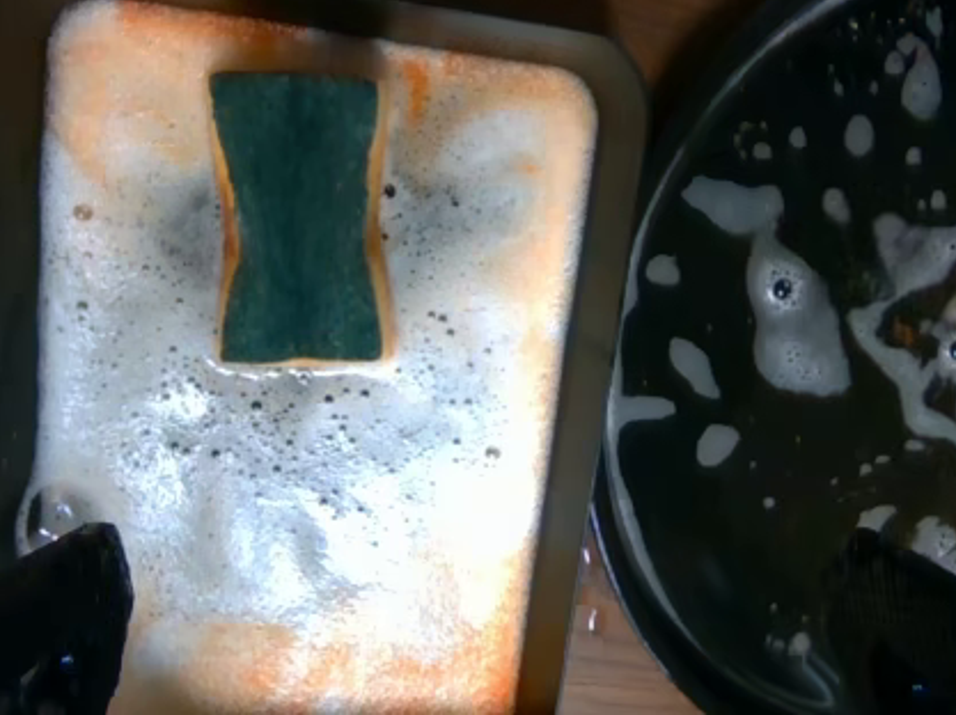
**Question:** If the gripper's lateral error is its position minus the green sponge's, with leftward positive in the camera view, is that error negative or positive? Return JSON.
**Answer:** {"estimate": "negative"}

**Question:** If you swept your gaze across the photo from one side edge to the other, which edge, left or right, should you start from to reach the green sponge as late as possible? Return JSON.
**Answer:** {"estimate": "right"}

